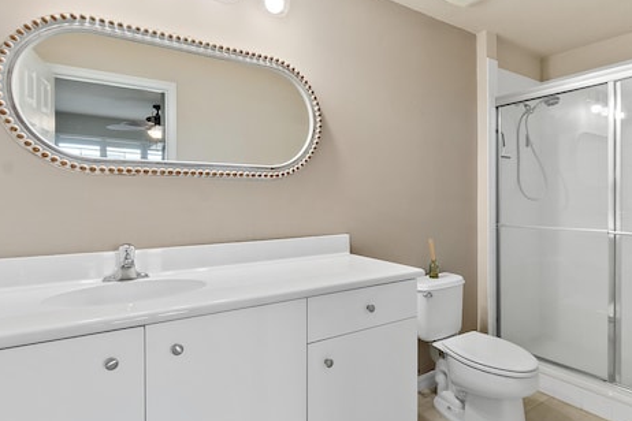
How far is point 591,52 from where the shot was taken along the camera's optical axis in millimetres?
2479

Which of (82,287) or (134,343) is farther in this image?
(82,287)

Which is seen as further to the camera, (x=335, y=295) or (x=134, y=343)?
(x=335, y=295)

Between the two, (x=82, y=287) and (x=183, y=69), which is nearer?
(x=82, y=287)

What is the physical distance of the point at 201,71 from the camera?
1.55 m

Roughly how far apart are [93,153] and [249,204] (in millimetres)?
570

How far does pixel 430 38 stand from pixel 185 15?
1.38 m

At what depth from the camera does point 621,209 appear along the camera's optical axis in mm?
1921

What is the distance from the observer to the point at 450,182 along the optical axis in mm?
2274

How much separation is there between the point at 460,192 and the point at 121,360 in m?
1.99

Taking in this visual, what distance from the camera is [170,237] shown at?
1.50 meters

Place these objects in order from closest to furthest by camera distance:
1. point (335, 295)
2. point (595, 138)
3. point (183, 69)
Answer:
point (335, 295) < point (183, 69) < point (595, 138)

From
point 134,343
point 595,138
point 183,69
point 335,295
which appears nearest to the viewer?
point 134,343

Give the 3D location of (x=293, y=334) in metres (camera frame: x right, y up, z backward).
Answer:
(-0.06, -0.37, -1.16)

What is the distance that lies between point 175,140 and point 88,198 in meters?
0.35

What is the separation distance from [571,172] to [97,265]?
100 inches

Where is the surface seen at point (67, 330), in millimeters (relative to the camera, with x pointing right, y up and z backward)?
(-536, -262, -898)

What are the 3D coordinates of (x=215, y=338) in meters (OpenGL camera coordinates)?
(-0.26, -0.34, -1.05)

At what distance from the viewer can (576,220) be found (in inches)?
86.5

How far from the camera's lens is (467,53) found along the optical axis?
2349 millimetres

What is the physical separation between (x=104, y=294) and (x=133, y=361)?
42 cm

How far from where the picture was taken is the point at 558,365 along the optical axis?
84.1 inches

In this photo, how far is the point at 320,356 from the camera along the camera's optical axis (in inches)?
47.4
